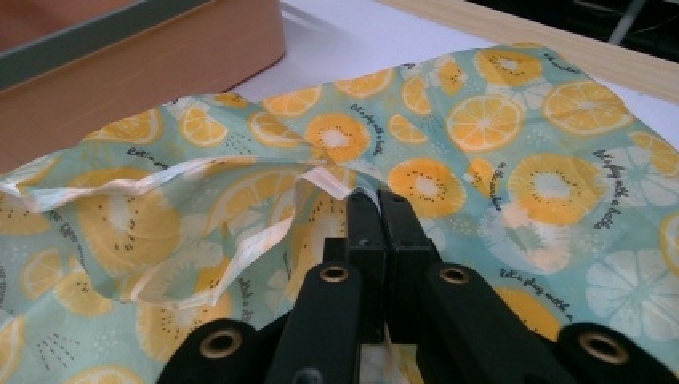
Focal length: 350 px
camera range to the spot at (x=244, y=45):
11.1 in
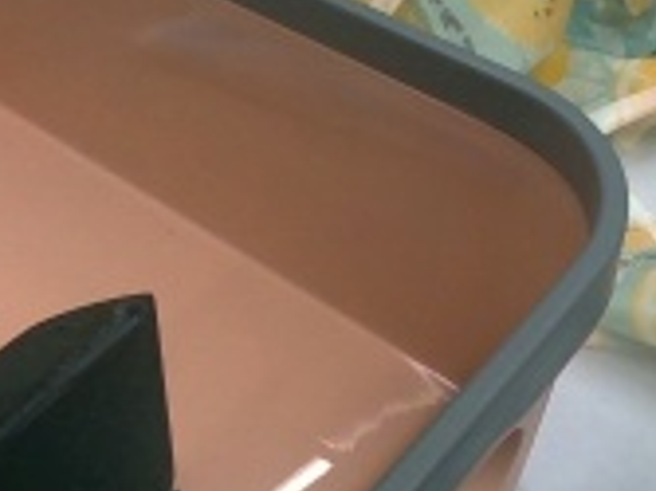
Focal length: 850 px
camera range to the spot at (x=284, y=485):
7.7 in
